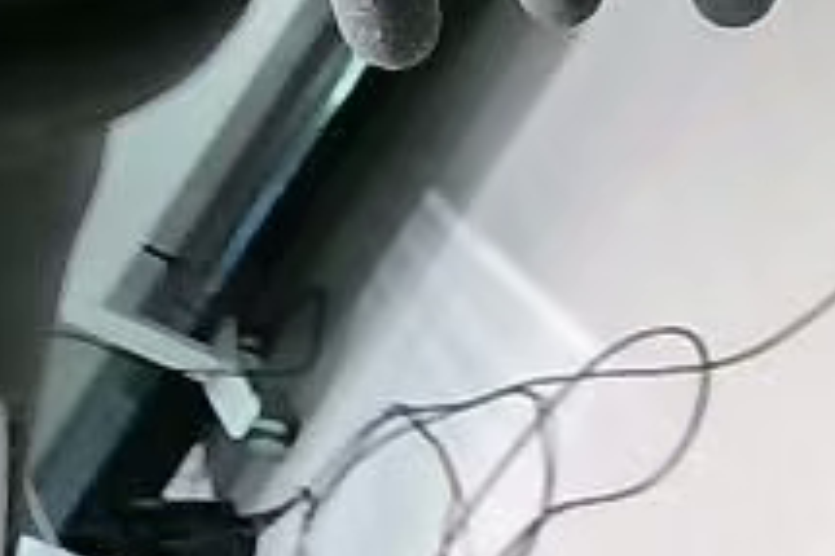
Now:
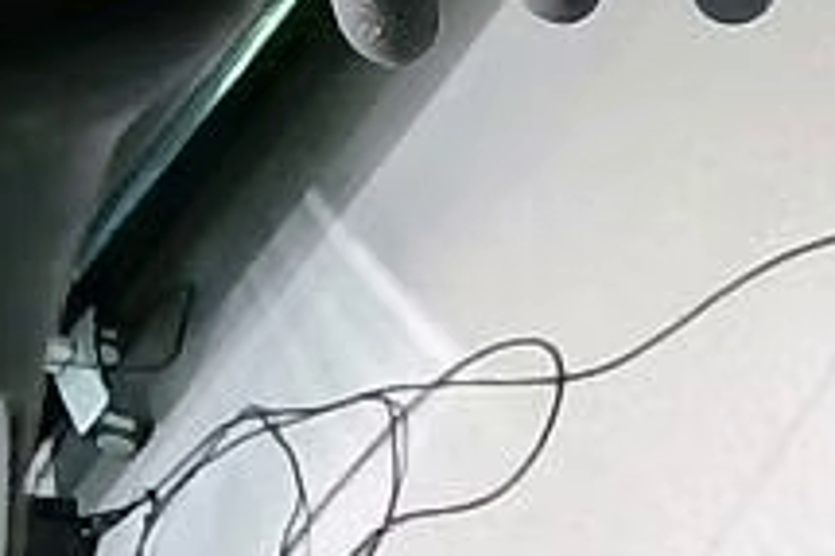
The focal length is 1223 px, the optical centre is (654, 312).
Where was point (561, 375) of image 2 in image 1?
[705, 362]
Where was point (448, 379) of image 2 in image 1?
[591, 370]
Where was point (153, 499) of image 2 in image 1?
[309, 497]
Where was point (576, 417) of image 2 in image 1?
[726, 403]
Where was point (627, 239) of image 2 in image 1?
[762, 223]
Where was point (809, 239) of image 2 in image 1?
out of view
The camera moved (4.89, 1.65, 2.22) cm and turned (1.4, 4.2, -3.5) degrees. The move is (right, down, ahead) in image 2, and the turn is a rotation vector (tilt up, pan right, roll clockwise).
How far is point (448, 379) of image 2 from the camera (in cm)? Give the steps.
Same point in image 1: (591, 370)
Lens distortion: small
Without the rotation = (591, 370) rotated by (-1.4, -4.2, 3.5) degrees = (496, 394)
Disparity in x = 496 − 448 = 48 px
Pixels from centre = 496 − 654 = -158 px
Depth = (focal length × move right − pixels from centre × move ahead) / disparity = (1223 × 4.89 − (-158) × 2.22) / 48 = (5980.47 − (-350.76)) / 48 = 6331.23 / 48 = 131.9 cm
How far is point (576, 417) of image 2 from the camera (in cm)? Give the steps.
Same point in image 1: (726, 403)
Lens distortion: small
Without the rotation = (726, 403) rotated by (-1.4, -4.2, 3.5) degrees = (630, 434)
Disparity in x = 630 − 576 = 54 px
Pixels from centre = 630 − 654 = -24 px
Depth = (focal length × move right − pixels from centre × move ahead) / disparity = (1223 × 4.89 − (-24) × 2.22) / 54 = (5980.47 − (-53.28)) / 54 = 6033.75 / 54 = 111.7 cm
